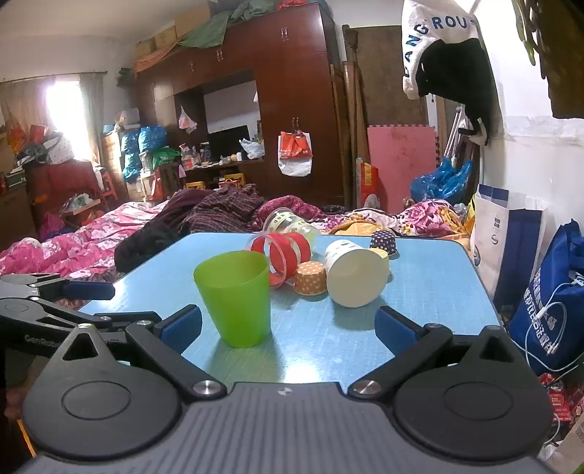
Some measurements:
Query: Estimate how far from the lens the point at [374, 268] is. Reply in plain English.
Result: It's 29.7 cm away.
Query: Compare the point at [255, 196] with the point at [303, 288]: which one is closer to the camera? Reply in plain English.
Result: The point at [303, 288] is closer.
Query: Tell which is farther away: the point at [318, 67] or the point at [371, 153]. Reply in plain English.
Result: The point at [371, 153], by depth.
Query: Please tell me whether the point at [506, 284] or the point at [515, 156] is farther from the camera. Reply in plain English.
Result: The point at [515, 156].
